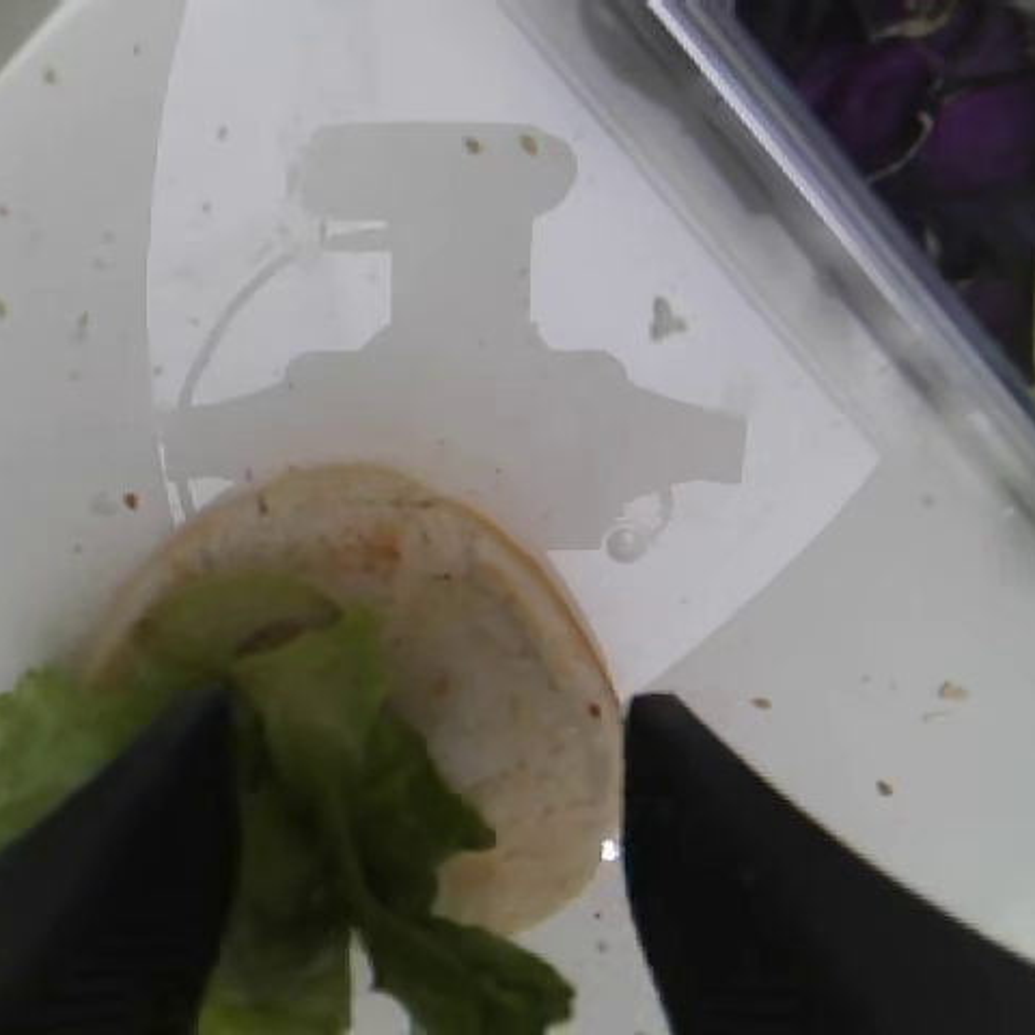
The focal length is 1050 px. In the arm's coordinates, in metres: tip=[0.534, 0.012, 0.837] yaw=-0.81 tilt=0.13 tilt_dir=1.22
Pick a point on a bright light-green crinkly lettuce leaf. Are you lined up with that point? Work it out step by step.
Bright light-green crinkly lettuce leaf: at (337, 867)
Going straight down, the gripper lands at: (445, 623)
Offset right in the image ≈ -0.011 m
Offset up in the image ≈ -0.014 m
Image right, in the arm's axes = (cos(yaw), sin(yaw)) = (cos(-0.81), sin(-0.81)) = (0.689, -0.724)
Image up, in the arm's axes = (-sin(yaw), cos(yaw)) = (0.724, 0.689)
Move = offset right × image right + offset up × image up = -0.011 × (0.689, -0.724) + (-0.014) × (0.724, 0.689) = (-0.018, -0.002) m
Target = tip + move = (0.534, 0.012) + (-0.018, -0.002) = (0.516, 0.010) m
Distance to move = √((-0.018)² + (-0.002)²) = 0.018 m
Lined up (within 0.02 m)? 0.018 < 0.02, so yes
